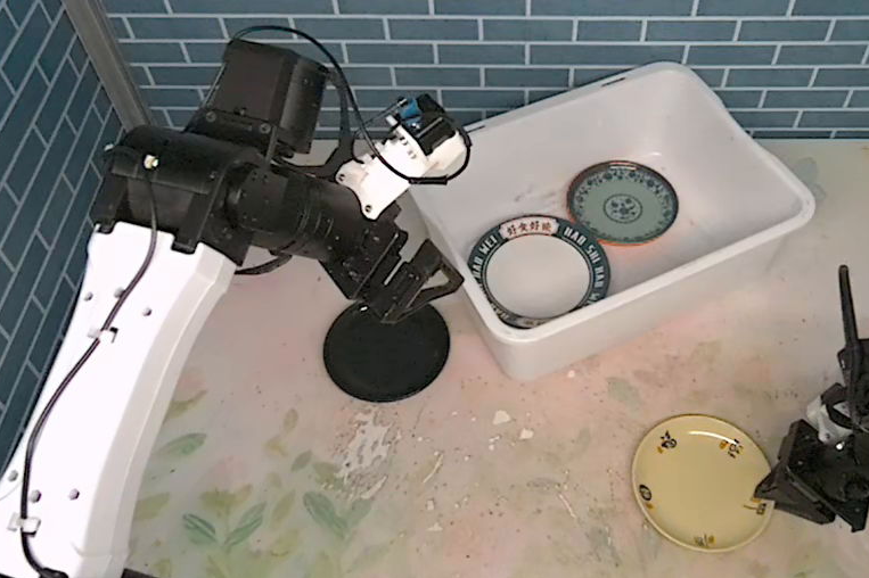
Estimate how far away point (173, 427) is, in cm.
95.1
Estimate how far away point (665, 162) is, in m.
1.214
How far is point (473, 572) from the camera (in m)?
0.847
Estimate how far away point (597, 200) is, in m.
1.158
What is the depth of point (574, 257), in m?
1.087
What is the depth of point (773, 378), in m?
0.997
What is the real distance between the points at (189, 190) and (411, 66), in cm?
74.1
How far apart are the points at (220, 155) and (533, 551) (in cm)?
58.1
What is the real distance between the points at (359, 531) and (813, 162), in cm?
81.0
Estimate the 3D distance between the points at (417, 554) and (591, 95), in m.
0.594
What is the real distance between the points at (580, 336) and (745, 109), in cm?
52.4
